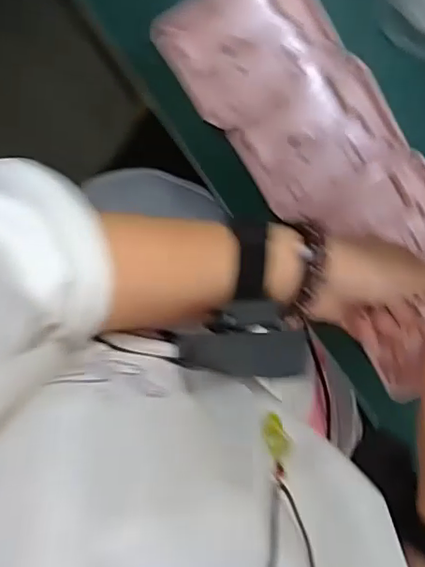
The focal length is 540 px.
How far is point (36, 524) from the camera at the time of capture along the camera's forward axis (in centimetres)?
16.7

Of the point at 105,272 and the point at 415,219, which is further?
the point at 415,219

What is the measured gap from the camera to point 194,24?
0.43 m

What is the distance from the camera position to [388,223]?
484 millimetres

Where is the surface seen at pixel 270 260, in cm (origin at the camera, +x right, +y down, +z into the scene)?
(3.5, -1.7, 32.0)

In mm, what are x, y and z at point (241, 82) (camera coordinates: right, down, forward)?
(26, -179, 450)

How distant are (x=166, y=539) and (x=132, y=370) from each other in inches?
2.95

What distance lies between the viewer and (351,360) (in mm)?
589

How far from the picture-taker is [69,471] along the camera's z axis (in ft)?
0.61

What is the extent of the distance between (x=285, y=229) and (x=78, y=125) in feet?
3.57

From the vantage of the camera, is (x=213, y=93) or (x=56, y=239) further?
(x=213, y=93)

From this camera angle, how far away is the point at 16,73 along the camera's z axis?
1194mm

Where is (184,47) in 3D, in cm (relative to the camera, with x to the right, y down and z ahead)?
(-2.3, -20.1, 43.0)

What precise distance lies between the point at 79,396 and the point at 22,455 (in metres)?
0.03

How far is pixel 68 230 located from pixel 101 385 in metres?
0.09

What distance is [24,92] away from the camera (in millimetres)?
1224

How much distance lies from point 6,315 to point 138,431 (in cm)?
6.9

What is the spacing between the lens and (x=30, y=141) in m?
1.28

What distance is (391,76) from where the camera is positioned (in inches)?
18.39

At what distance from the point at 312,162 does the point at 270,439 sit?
0.27m
